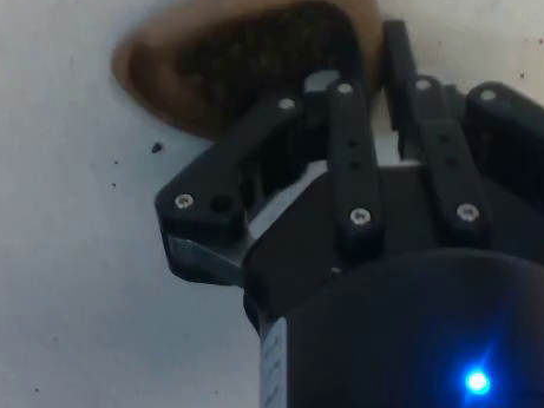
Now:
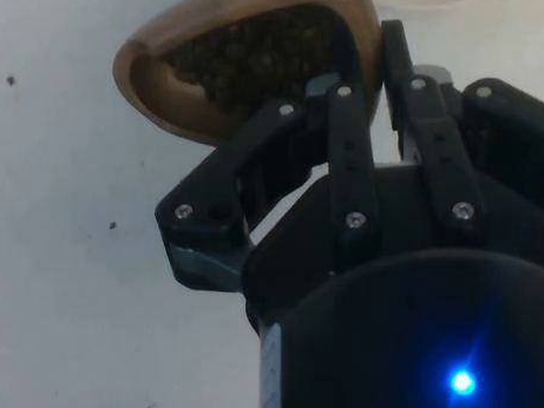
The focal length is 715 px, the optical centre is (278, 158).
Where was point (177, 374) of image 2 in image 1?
[216, 380]
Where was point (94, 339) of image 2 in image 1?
[102, 321]
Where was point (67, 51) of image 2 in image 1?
out of view
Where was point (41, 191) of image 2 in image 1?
[46, 78]
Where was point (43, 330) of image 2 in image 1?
[25, 302]
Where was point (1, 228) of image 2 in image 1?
out of view
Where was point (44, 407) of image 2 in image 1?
out of view
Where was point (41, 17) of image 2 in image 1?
out of view
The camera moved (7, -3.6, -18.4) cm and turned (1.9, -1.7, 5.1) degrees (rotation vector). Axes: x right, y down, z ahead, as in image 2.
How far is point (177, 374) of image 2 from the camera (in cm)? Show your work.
In image 1: (216, 380)
Lens distortion: small
With the camera's turn undone = (216, 380) rotated by (-1.9, 1.7, -5.1) degrees = (258, 410)
Parallax in x = 258 - 177 = 81 px
Pixels from centre = 258 - 278 = -20 px
Depth = (focal length * move right - pixels from centre * move ahead) / parallax = (715 * 7 - (-20) * (-18.4)) / 81 = (5005 - 368) / 81 = 4637 / 81 = 57.2 cm
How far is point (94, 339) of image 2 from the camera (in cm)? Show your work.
In image 1: (102, 321)
Lens distortion: small
With the camera's turn undone = (102, 321) rotated by (-1.9, 1.7, -5.1) degrees = (139, 359)
Parallax in x = 139 - 94 = 45 px
Pixels from centre = 139 - 278 = -139 px
Depth = (focal length * move right - pixels from centre * move ahead) / parallax = (715 * 7 - (-139) * (-18.4)) / 45 = (5005 - 2557.6) / 45 = 2447.4 / 45 = 54.4 cm
